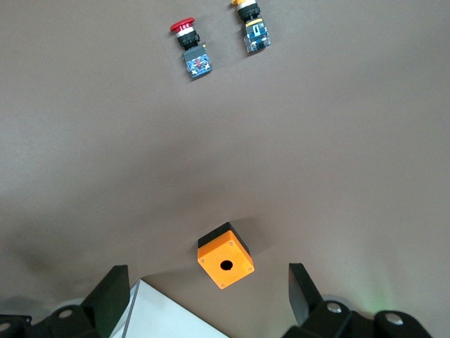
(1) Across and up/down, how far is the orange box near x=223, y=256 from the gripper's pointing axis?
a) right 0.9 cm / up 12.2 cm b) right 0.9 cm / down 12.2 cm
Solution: b
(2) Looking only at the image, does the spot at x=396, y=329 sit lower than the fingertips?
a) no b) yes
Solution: b
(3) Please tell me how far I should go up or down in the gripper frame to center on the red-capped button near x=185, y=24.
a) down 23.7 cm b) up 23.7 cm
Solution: b
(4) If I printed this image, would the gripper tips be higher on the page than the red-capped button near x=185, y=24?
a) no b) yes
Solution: a
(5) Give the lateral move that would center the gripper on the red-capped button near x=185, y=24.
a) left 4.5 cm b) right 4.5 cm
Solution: a
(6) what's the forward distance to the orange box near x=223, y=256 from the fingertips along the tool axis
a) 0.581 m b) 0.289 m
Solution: b
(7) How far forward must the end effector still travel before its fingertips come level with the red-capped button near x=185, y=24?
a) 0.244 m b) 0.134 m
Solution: a
